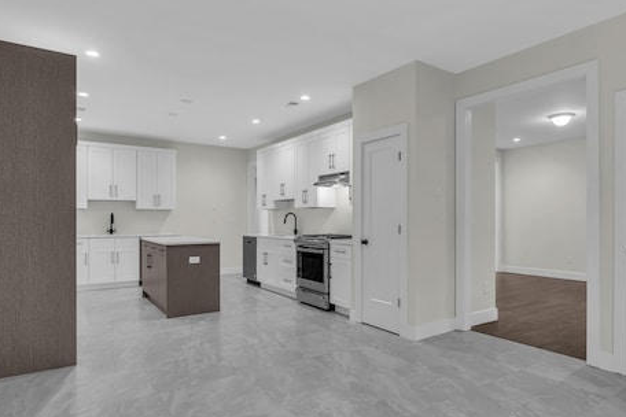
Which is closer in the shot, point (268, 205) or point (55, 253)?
point (55, 253)

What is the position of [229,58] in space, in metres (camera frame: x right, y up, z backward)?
(-0.80, 1.47, -3.95)

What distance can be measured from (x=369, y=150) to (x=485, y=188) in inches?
55.3

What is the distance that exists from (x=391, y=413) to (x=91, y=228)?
21.7 ft

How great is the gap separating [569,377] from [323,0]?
331 centimetres

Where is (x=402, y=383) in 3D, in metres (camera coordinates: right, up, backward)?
(0.65, -1.25, -2.73)

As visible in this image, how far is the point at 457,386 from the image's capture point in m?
2.66

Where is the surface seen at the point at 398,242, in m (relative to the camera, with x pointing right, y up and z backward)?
(0.89, -0.35, -3.96)

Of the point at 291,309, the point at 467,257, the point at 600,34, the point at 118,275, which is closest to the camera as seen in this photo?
the point at 600,34

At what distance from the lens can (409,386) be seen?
2678 mm

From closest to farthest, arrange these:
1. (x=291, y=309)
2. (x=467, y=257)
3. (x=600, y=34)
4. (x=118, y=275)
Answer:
1. (x=600, y=34)
2. (x=467, y=257)
3. (x=291, y=309)
4. (x=118, y=275)

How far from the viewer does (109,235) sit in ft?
23.0

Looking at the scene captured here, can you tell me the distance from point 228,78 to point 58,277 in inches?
103

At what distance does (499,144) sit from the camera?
26.4 ft

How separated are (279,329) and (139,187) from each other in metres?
4.58

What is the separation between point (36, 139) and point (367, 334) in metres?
3.33

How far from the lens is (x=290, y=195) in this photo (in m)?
6.65

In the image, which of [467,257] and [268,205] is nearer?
[467,257]

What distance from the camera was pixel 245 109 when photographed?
224 inches

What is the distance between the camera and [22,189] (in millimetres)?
3046

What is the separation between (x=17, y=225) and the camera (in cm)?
302

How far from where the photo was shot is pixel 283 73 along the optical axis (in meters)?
4.30
